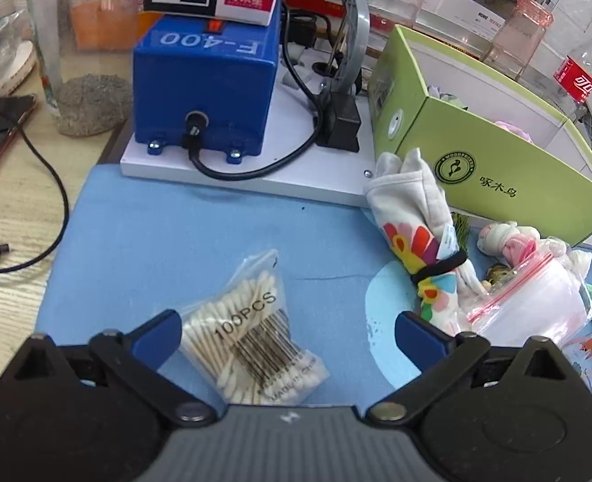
Is the surface at <255, 105> or is the surface at <464, 69> the farther one from the camera? the surface at <464, 69>
Pick the nearer of the surface at <327, 257> and the surface at <454, 377>. the surface at <454, 377>
Range to the surface at <151, 160> in metres? 0.220 m
